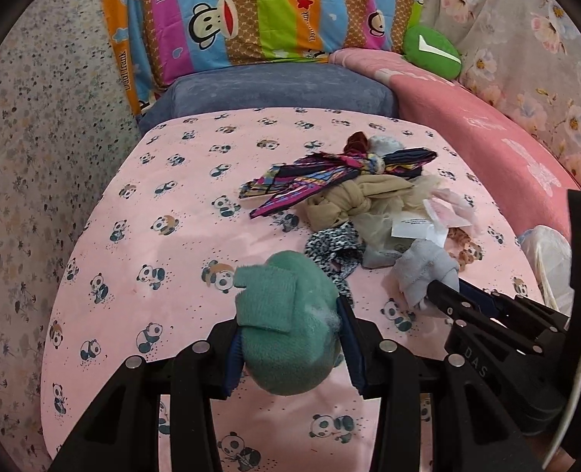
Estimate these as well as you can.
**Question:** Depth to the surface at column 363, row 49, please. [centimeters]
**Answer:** Roughly 83.3cm

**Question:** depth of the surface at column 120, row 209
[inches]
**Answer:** Roughly 10.6in

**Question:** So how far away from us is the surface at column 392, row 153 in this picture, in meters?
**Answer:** Roughly 0.248m

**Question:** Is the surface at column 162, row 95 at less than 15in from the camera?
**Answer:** No

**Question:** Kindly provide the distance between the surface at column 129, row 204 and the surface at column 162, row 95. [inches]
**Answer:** Roughly 28.5in

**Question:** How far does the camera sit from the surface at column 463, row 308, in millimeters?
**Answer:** Roughly 121mm

